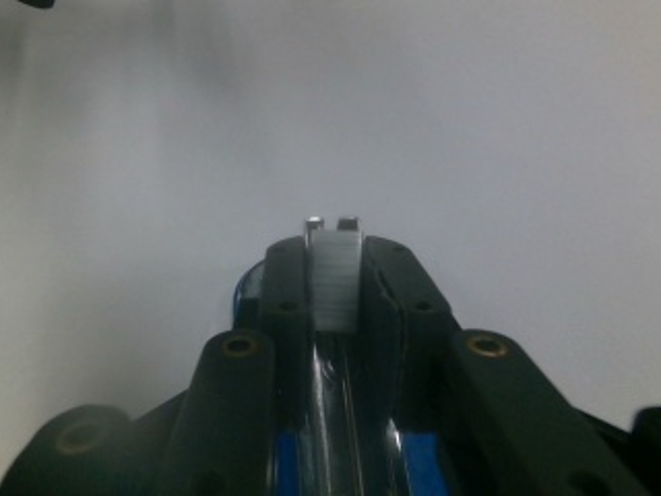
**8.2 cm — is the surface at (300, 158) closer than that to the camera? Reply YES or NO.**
NO.

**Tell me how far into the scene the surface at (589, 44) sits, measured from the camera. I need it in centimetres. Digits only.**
23.2

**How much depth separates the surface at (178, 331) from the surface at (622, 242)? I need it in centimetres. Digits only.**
3.1

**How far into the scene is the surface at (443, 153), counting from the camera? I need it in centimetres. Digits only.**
18.8

